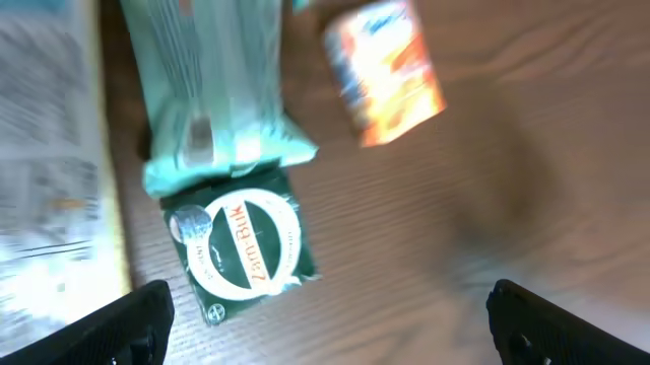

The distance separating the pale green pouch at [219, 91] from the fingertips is 0.095 m.
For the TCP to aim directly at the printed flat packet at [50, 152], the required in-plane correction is 0.095 m to the left and 0.032 m up.
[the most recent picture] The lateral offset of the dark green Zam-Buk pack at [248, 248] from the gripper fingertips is 0.039 m to the left.
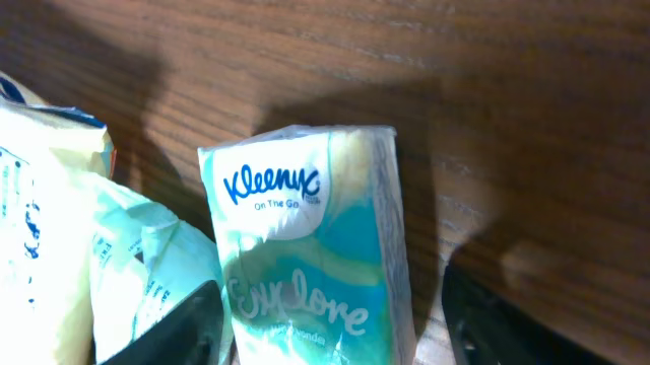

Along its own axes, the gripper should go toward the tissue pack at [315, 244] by 0.001 m to the left and 0.025 m up.
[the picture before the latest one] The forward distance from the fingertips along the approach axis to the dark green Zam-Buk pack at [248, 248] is 0.061 m.
